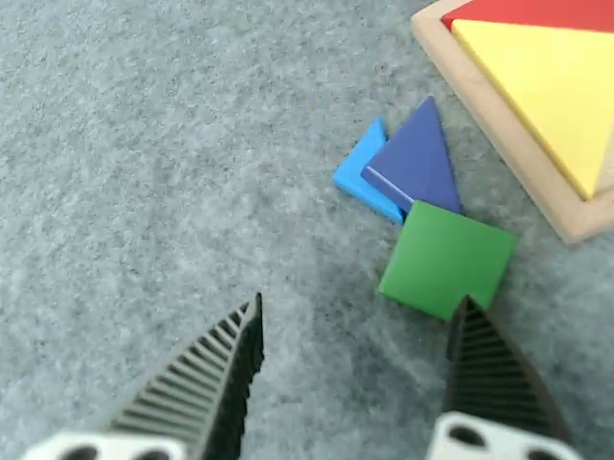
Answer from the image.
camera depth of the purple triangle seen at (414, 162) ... 14.7 cm.
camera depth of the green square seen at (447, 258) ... 13.0 cm.
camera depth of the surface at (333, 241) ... 15.9 cm.
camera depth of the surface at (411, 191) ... 14.4 cm.
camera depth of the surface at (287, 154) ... 18.1 cm.
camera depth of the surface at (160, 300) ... 17.5 cm.
